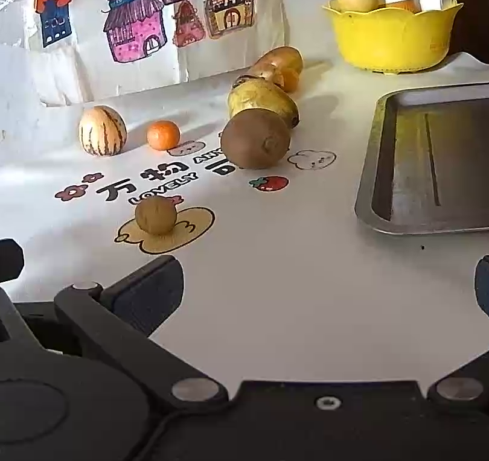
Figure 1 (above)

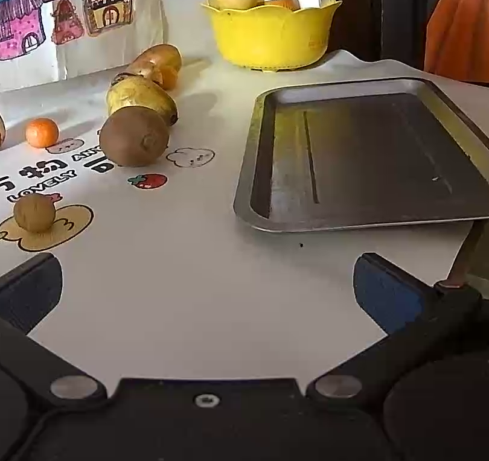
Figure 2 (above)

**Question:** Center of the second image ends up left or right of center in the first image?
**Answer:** Right

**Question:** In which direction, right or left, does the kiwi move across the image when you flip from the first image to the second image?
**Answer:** Left

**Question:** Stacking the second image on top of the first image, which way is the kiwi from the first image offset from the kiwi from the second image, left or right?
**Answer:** Right

